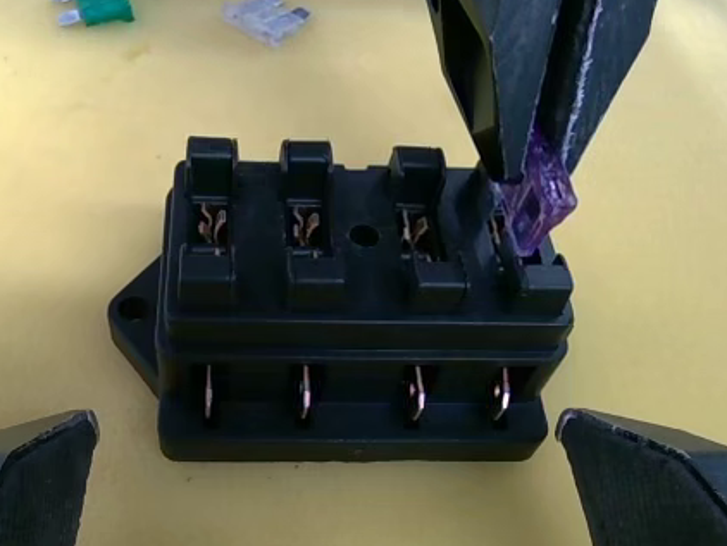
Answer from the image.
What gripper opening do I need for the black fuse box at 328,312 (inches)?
I'd say 2.0 in.
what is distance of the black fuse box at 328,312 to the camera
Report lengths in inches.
Around 4.0 in.
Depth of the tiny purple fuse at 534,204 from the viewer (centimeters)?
The depth is 10.0 cm.
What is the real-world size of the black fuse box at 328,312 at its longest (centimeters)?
Best guess, 7.8 cm.
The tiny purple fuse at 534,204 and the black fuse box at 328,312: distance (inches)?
About 1.4 in apart.
